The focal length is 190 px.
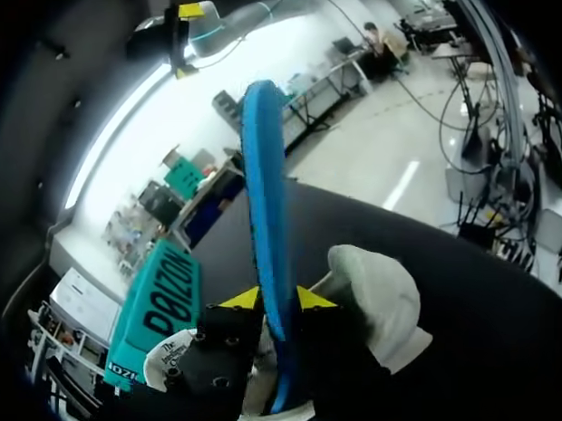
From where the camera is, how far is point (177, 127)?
7.966 ft

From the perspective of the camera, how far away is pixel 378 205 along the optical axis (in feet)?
3.90

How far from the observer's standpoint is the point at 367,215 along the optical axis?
253 mm

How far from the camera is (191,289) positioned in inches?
16.68

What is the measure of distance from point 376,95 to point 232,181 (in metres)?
2.76

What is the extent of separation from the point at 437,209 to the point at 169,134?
3.24 meters

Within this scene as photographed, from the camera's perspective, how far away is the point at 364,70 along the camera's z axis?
9.174 ft

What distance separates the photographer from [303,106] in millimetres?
3006

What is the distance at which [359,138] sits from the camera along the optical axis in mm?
1993

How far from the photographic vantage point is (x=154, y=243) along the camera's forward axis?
2473 millimetres

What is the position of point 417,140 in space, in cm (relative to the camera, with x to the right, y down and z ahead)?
(118.6, -61.6, 127.8)

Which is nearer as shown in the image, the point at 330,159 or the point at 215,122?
the point at 330,159

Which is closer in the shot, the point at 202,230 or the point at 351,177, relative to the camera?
the point at 351,177

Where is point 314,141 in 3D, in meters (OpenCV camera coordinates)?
(0.520, -1.084, 2.849)

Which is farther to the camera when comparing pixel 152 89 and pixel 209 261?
pixel 152 89

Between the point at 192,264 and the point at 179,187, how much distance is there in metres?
2.19

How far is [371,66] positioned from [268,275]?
429.2cm
